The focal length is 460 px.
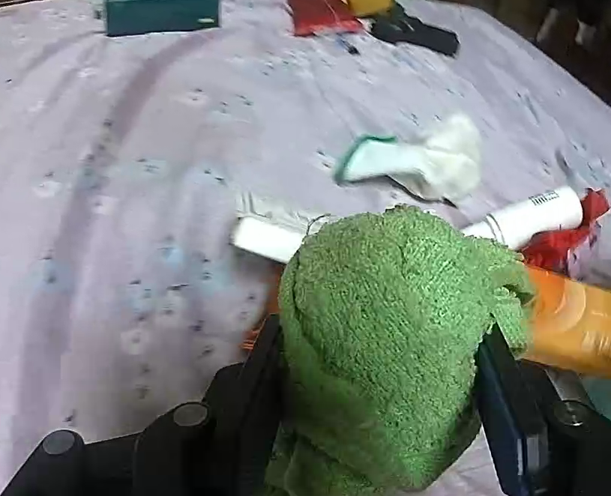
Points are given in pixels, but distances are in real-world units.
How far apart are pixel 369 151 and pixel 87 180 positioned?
0.199m

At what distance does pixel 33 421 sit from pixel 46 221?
134 millimetres

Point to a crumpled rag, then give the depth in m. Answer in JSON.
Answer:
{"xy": [385, 353], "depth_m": 0.090}

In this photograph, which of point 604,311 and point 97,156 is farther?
point 97,156

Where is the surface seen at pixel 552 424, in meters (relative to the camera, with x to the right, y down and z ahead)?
(0.042, 0.033, 0.069)

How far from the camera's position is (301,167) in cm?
32.8

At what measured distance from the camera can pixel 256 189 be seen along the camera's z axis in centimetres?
30.8

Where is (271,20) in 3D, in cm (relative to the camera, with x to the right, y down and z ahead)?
(-5.2, -28.7, 53.7)

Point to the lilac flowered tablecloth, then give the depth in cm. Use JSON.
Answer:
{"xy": [33, 233], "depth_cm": 25.8}

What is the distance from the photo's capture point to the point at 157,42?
46.5 centimetres

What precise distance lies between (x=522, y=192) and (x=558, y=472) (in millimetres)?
307

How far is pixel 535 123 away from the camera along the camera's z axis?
1.356 feet

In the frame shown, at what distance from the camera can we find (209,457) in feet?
0.238

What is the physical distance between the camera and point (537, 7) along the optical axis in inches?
110.56

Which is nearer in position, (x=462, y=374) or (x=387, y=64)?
(x=462, y=374)

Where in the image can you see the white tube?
[535, 214]

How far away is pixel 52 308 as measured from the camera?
8.81 inches

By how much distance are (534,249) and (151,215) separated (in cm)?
23.3

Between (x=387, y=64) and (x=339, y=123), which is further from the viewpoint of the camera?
(x=387, y=64)

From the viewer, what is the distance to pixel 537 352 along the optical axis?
0.186 meters
